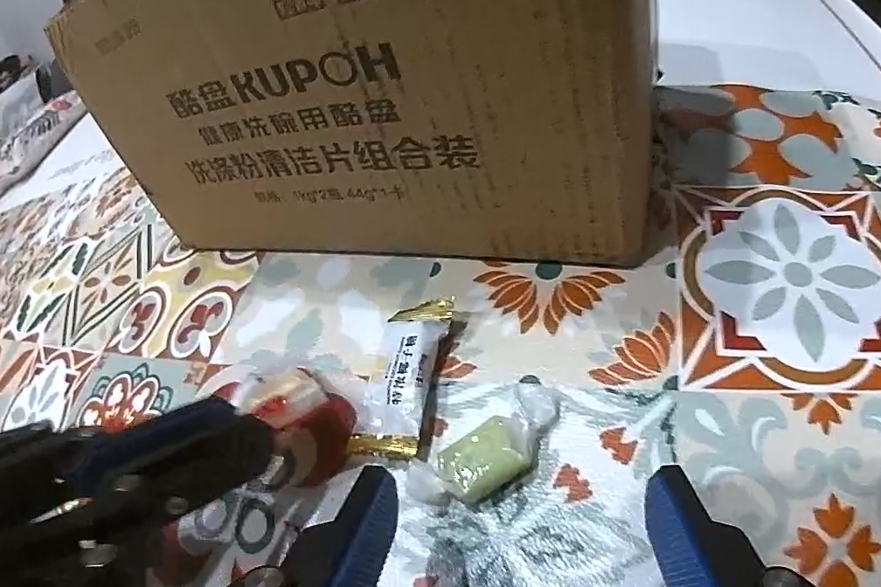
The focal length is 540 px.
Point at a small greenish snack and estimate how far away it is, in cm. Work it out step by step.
Location: (476, 464)
Edges: (450, 483), (526, 431)
Span in pixels = √((526 − 450)² + (483 − 431)²) = 92 px
Physical span ≈ 2.6 cm
Depth = focal length × physical span ÷ span in pixels = 540 × 2.6 ÷ 92 = 15.3 cm
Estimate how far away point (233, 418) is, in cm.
13.0
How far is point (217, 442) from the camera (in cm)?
12.2
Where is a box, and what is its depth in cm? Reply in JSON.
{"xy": [398, 46], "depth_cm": 12.8}
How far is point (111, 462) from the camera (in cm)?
10.2
